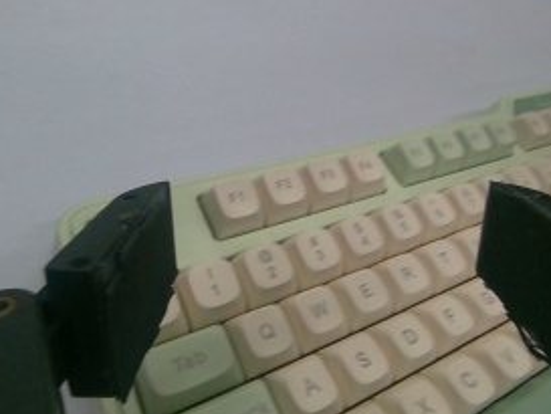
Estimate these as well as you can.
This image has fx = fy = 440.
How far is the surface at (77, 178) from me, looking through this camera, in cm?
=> The depth is 19.1 centimeters.
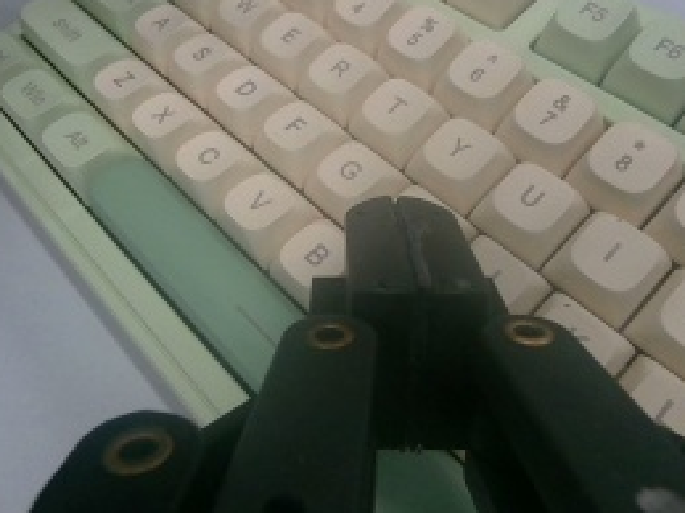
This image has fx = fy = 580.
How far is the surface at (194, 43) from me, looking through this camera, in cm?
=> The depth is 15.1 centimeters.
